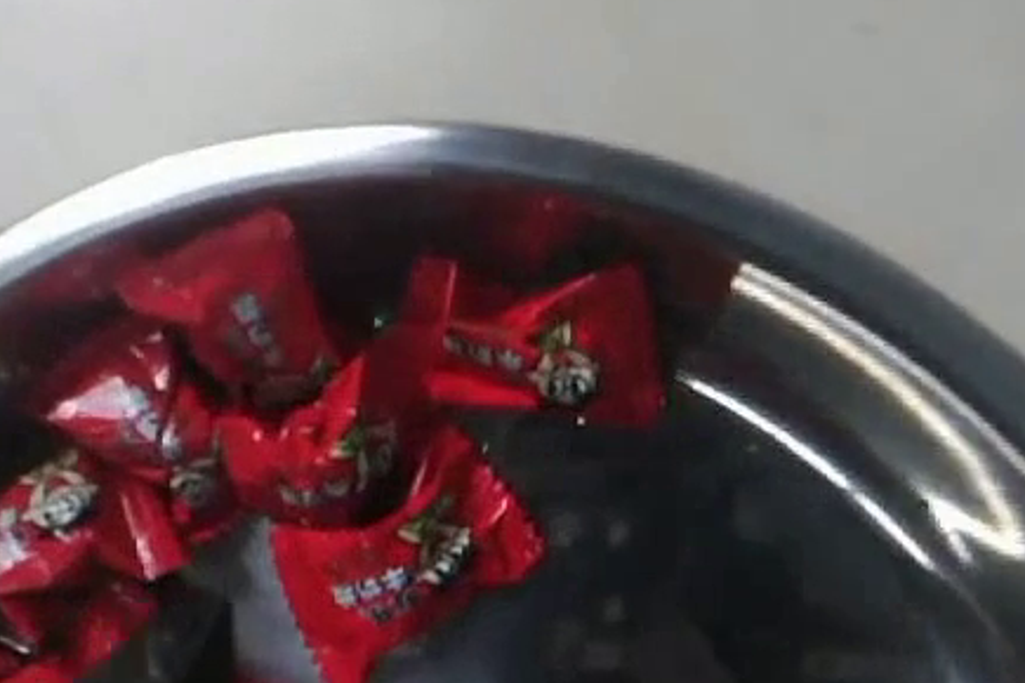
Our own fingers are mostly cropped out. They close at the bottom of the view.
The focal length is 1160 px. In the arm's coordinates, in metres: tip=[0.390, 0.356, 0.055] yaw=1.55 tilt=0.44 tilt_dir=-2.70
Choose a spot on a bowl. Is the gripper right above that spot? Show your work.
Bowl: at (404, 144)
Spot straight below the gripper: (519, 586)
Offset right in the picture ≈ -0.014 m
Offset up in the picture ≈ 0.065 m
Picture right, in the arm's axes = (cos(yaw), sin(yaw)) = (cos(1.55), sin(1.55)) = (0.021, 1.000)
Picture up, in the arm's axes = (-sin(yaw), cos(yaw)) = (-1.000, 0.021)
Move = offset right × picture right + offset up × picture up = -0.014 × (0.021, 1.000) + 0.065 × (-1.000, 0.021) = (-0.065, -0.013) m
Goal = tip + move = (0.390, 0.356) + (-0.065, -0.013) = (0.325, 0.343) m
Length of the move = √((-0.065)² + (-0.013)²) = 0.066 m
Lined up (within 0.02 m)? 0.066 ≥ 0.02, so no
